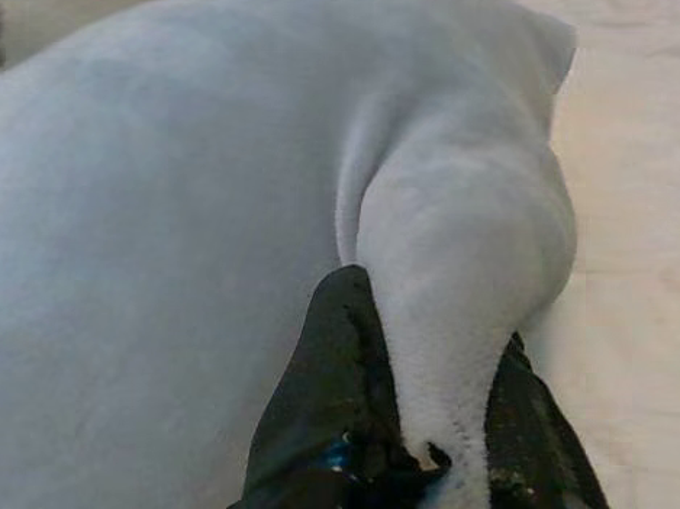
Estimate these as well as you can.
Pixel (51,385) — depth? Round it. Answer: 3 in.
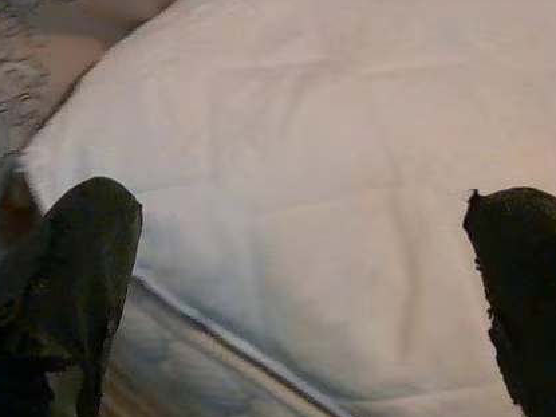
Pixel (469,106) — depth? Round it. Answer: 15 in.
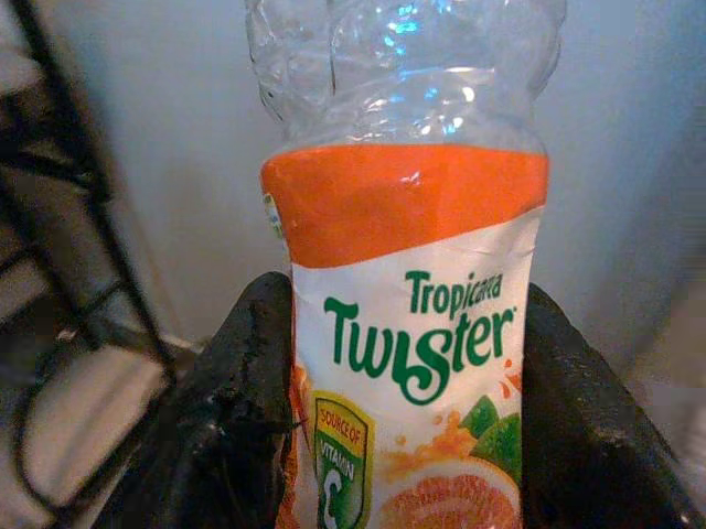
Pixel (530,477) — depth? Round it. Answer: 3 in.
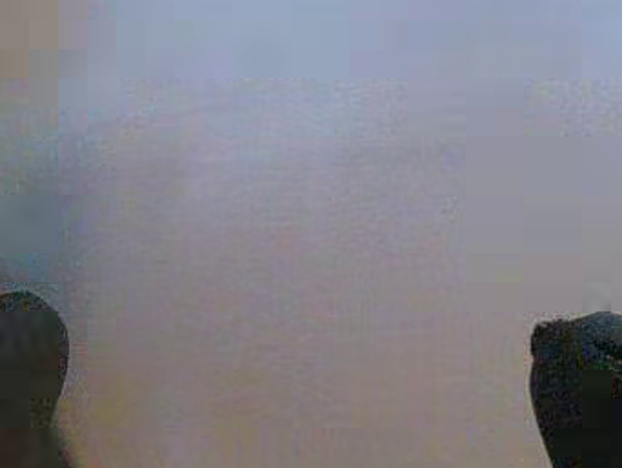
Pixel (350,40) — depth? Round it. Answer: 11 in.
